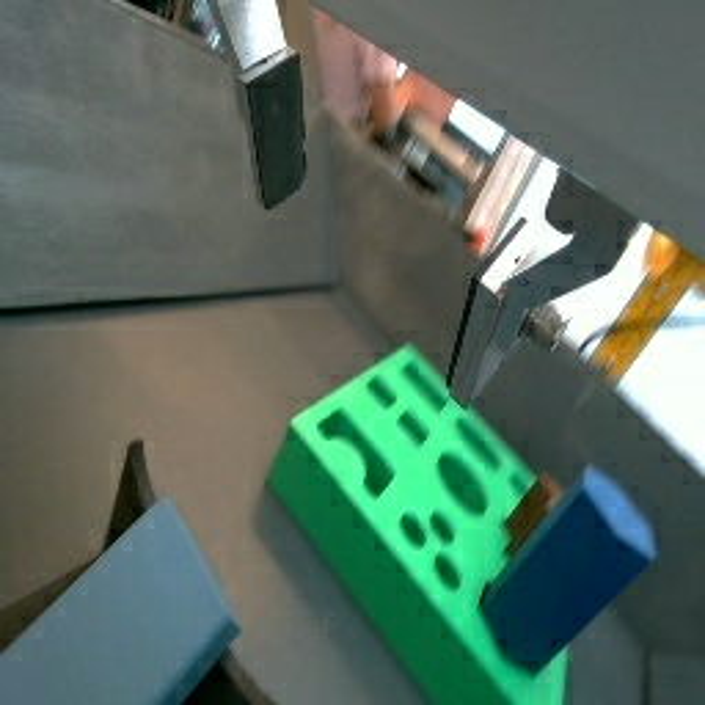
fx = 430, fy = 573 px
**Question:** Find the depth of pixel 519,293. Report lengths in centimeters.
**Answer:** Approximately 10.4 cm.

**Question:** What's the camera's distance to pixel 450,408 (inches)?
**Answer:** Depth: 18.3 in.

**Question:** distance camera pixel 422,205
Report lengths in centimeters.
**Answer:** That's 59.2 cm.

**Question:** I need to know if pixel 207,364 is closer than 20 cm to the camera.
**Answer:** No.

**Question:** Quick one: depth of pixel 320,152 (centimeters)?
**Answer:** Somewhere near 62.7 cm.

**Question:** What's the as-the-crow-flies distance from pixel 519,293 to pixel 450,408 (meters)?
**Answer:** 0.371 m

